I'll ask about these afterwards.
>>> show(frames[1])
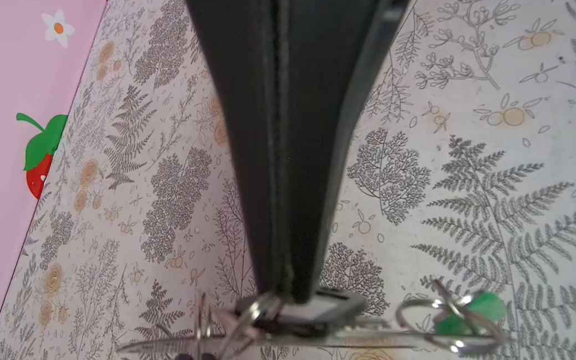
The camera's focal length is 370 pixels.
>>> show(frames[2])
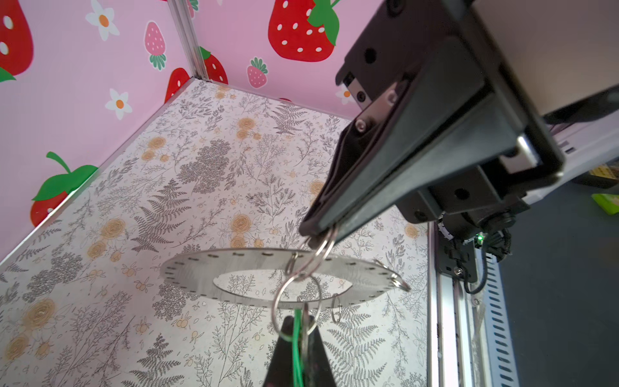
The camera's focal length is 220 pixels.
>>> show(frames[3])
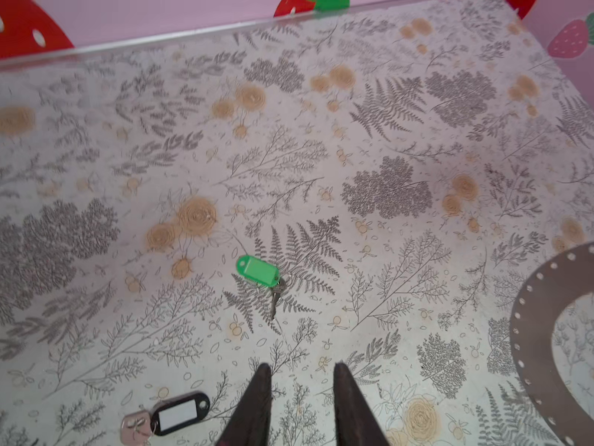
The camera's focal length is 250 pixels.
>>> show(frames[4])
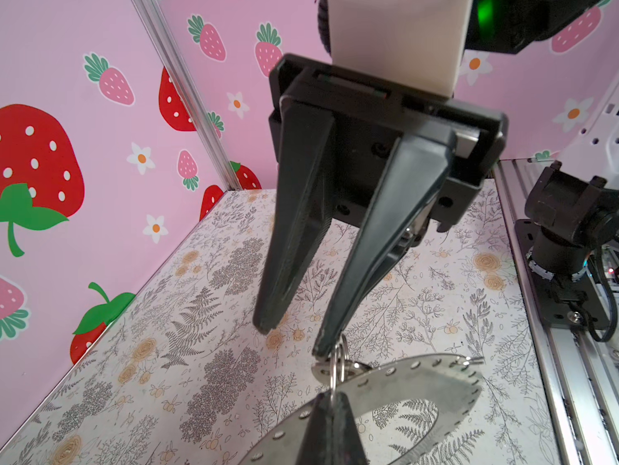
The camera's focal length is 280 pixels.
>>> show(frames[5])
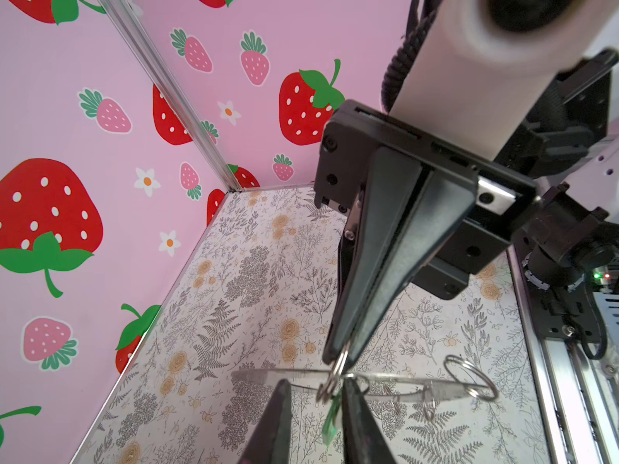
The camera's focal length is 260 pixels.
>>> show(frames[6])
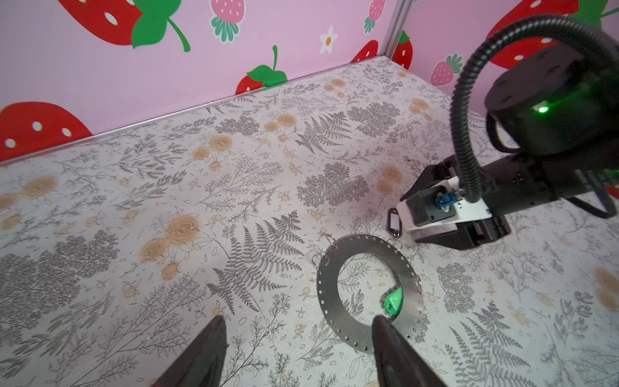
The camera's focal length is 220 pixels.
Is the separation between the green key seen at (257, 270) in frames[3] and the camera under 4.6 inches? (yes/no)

no

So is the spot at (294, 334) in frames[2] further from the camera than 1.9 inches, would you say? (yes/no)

yes

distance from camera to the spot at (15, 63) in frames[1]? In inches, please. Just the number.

20.5

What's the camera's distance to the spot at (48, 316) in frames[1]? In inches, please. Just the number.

17.3

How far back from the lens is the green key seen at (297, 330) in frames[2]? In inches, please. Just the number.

3.2

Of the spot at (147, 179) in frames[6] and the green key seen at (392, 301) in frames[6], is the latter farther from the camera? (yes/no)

no

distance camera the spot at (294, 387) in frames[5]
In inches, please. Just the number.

16.4

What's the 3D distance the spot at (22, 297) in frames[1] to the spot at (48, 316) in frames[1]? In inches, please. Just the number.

3.2

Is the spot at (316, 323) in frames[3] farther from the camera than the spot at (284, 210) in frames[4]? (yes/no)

yes

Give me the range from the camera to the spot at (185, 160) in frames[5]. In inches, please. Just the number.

29.2

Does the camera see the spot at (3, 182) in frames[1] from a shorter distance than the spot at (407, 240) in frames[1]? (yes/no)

no

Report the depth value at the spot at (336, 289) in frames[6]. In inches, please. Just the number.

11.2

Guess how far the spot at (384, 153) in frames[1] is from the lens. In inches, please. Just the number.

13.0

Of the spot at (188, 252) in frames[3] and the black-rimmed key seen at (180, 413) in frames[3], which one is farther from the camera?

spot at (188, 252) in frames[3]

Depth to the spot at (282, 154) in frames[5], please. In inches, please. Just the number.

29.9

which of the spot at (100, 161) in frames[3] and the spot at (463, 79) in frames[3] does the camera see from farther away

spot at (463, 79) in frames[3]

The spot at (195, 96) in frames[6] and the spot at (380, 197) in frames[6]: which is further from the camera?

spot at (195, 96) in frames[6]

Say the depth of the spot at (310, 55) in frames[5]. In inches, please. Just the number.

21.7

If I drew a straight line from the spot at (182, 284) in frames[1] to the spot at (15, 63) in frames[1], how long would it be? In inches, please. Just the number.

18.4

